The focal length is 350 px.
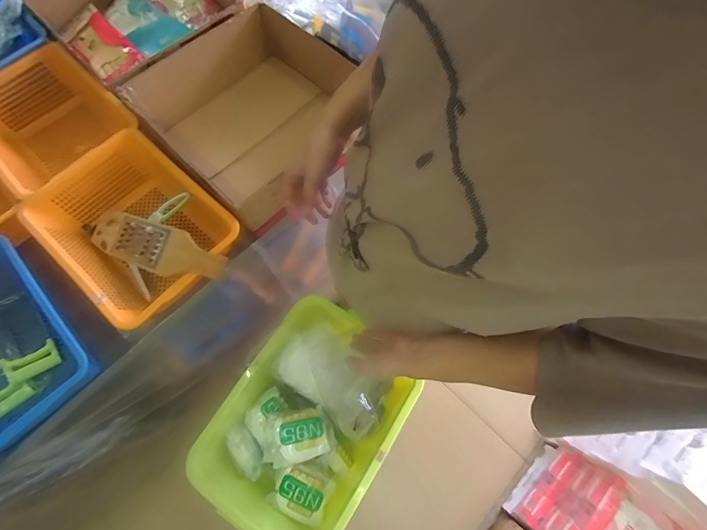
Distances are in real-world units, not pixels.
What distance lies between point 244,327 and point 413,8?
0.974m

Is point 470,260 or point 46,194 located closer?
point 470,260

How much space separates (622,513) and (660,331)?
104.9cm

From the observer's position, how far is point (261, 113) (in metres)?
0.895

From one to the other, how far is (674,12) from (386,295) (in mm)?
378

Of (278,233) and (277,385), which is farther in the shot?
(277,385)

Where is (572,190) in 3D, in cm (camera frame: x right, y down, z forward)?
(11.7, -4.0, 18.9)

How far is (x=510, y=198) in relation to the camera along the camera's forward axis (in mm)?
219

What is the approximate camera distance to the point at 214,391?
115.4 centimetres

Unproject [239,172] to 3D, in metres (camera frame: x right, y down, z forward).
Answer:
(-0.281, -0.227, 0.872)

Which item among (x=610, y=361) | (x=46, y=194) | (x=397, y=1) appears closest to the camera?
(x=397, y=1)

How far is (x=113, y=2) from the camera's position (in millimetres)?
963

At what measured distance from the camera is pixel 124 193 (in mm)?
814

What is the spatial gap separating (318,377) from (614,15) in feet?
2.751

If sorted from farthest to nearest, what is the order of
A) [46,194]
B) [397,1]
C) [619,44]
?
[46,194]
[397,1]
[619,44]

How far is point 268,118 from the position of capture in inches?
35.39

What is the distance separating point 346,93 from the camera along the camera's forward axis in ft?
1.606

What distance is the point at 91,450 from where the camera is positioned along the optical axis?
822 millimetres

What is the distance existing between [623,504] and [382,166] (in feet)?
3.840

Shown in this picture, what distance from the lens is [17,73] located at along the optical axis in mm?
818

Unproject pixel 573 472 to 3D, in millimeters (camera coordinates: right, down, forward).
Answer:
(686, 647, 1108)

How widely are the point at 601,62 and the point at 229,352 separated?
111.1 cm

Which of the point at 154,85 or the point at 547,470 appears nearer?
the point at 154,85
